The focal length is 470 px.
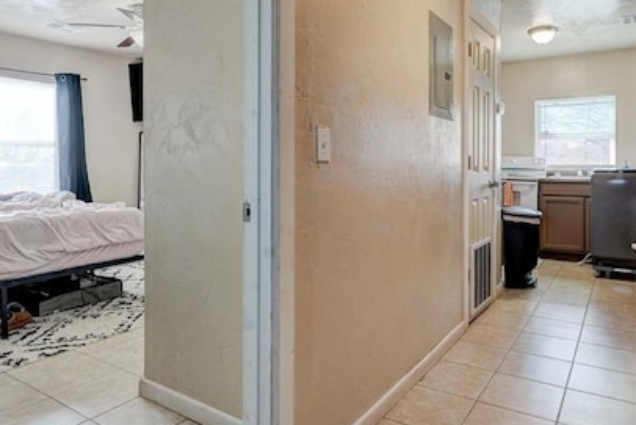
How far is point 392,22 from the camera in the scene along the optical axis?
2.05 meters

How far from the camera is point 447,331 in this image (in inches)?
112

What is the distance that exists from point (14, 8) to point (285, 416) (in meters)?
4.76

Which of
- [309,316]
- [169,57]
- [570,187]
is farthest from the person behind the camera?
[570,187]

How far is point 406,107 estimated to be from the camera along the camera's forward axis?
2.21 meters

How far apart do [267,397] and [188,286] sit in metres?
0.78

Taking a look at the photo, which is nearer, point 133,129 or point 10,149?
point 10,149

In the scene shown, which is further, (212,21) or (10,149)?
(10,149)

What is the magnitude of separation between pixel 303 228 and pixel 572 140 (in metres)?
5.22

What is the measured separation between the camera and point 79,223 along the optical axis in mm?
3937

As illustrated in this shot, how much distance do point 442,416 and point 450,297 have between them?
858mm

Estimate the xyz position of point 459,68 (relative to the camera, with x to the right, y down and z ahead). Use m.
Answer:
(0.90, -0.92, 2.85)

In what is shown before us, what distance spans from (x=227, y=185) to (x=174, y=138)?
0.39 metres

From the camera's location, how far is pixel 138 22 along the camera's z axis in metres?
3.52

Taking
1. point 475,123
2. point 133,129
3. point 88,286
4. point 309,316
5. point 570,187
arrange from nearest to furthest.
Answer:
point 309,316 → point 475,123 → point 88,286 → point 570,187 → point 133,129

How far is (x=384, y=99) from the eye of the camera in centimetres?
201

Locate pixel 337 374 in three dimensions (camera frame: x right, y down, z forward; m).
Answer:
(0.08, 0.60, 1.84)

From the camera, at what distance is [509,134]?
6.00 meters

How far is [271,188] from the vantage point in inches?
58.1

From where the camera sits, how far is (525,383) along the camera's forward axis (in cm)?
240

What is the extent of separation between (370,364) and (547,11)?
3559mm

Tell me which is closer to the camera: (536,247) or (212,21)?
(212,21)

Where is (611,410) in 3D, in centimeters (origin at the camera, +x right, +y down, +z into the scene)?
(133, 89, 212)
